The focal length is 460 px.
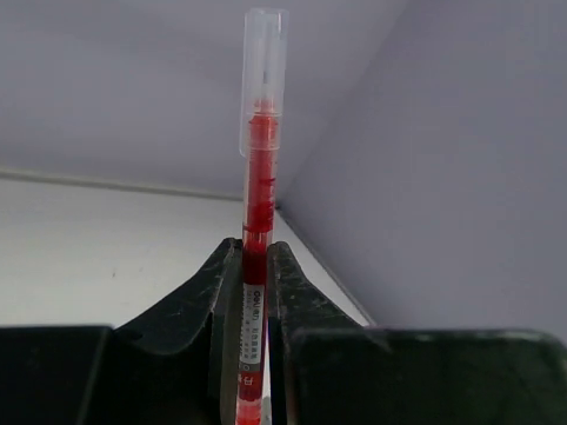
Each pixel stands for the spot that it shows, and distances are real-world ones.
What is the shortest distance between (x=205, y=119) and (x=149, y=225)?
0.242m

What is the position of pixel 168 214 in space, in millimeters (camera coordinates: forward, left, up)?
(768, 192, -3)

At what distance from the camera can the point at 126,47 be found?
0.671m

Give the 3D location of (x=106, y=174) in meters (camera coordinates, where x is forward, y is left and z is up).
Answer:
(0.785, 0.306, 0.065)

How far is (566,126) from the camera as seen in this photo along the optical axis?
2.325 feet

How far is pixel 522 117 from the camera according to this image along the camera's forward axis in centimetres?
75.2

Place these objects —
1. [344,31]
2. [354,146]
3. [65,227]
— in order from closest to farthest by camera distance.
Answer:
1. [65,227]
2. [344,31]
3. [354,146]

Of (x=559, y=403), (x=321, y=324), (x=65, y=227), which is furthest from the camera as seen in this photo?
(x=65, y=227)

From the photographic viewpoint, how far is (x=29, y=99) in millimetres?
645

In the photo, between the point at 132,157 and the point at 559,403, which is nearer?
the point at 559,403

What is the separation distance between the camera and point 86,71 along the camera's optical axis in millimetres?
662

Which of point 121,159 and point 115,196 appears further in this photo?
point 121,159

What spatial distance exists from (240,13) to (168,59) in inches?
5.46

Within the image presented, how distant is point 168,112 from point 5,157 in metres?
0.264

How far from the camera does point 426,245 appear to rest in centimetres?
86.7

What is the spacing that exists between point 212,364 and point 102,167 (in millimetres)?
795

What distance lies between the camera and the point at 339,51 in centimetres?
90.3

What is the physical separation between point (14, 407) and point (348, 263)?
0.969m

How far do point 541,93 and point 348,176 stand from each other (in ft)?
1.282

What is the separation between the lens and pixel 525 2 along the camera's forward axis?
74.8cm

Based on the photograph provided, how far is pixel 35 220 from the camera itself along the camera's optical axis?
591 mm

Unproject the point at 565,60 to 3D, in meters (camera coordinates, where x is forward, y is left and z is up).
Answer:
(0.706, -0.435, 0.235)
